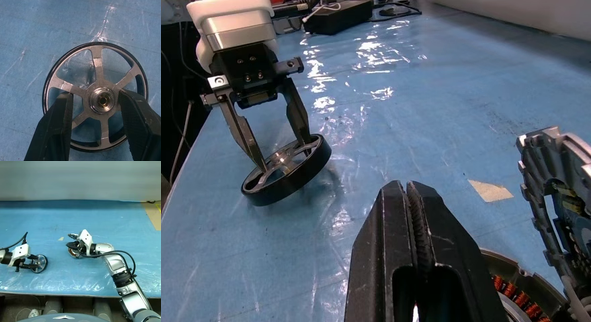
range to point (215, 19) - 6.4 inches
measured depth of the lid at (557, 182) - 3.7 inches
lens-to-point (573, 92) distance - 13.8 inches
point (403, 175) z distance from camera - 9.6 inches
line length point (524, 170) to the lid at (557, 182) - 0.5 inches
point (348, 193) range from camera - 9.2 inches
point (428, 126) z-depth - 12.2 inches
